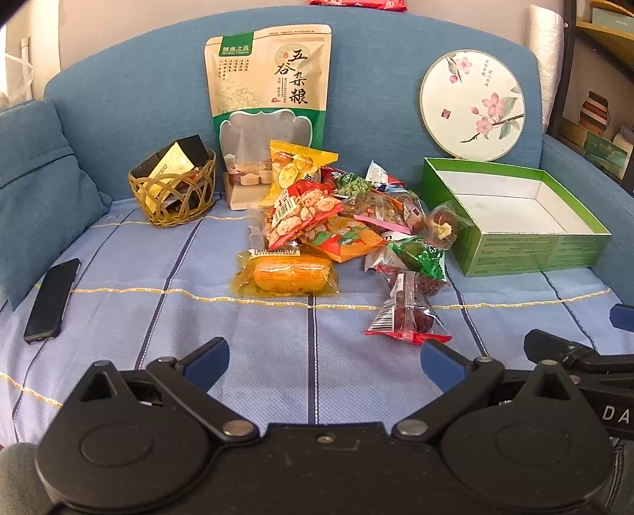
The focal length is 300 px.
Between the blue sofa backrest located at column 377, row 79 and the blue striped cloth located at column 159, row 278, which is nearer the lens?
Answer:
The blue striped cloth
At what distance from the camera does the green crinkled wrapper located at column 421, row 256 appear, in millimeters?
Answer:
282 millimeters
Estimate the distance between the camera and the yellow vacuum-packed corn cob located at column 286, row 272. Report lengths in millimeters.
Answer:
280 millimeters
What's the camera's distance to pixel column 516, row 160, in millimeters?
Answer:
441 millimeters
